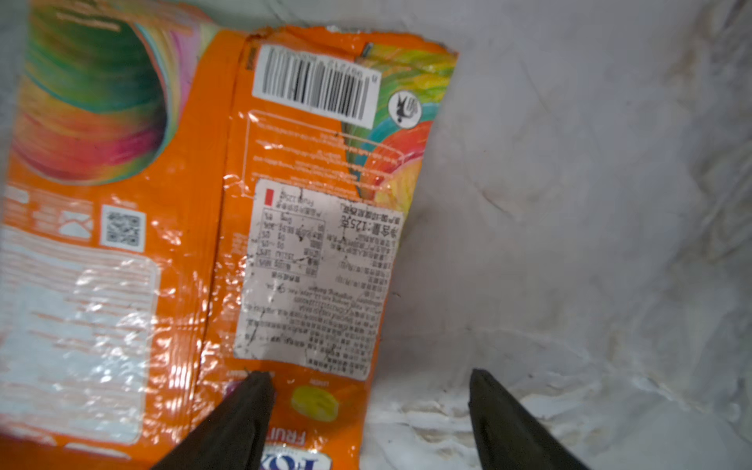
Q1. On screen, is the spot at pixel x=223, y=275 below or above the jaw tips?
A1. above

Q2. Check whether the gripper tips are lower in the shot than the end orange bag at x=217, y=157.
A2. yes

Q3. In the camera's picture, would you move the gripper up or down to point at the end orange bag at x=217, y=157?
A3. up

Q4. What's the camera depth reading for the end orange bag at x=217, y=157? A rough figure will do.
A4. 8 centimetres

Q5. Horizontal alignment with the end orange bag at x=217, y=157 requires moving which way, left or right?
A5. left

